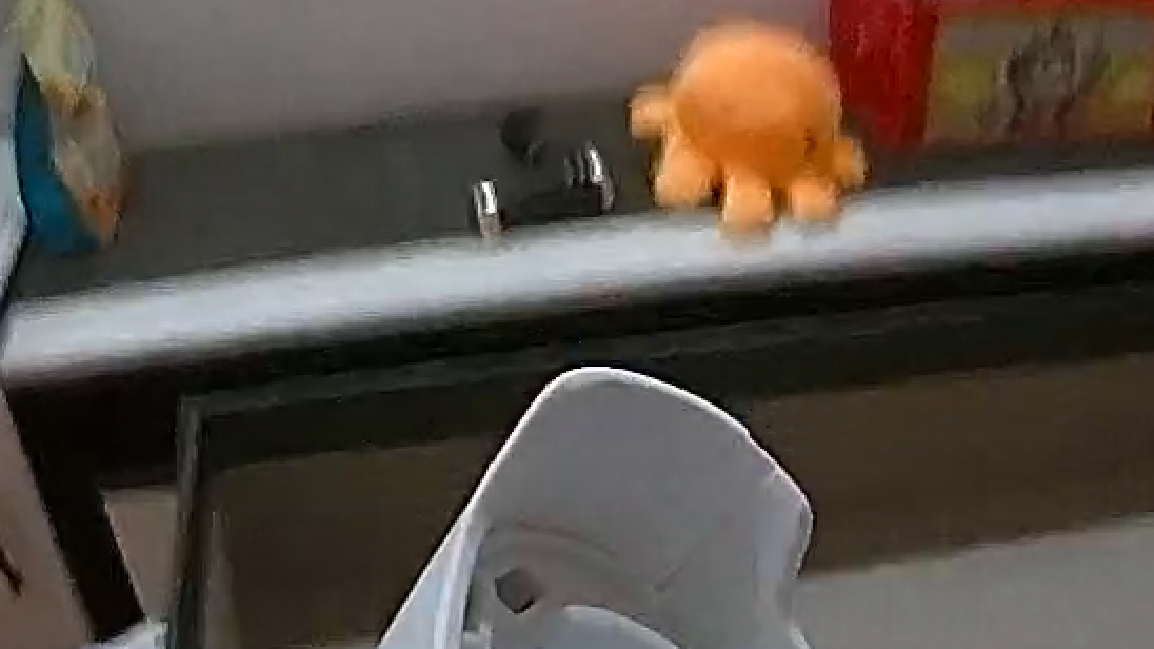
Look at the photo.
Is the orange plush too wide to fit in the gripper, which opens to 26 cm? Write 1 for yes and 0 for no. 0
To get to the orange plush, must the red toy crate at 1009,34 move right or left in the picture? Left.
